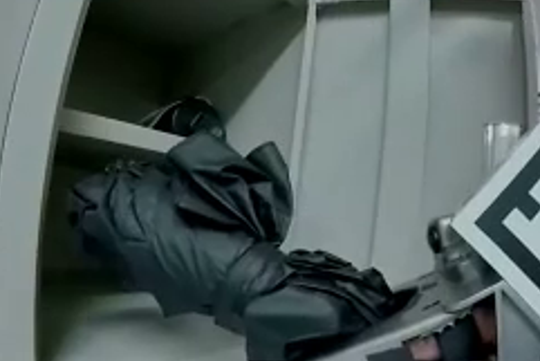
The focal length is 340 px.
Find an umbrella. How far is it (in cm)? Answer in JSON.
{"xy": [211, 234], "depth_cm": 21.1}
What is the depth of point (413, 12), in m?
0.326
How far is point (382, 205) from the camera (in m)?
0.338
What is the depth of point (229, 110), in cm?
49.7
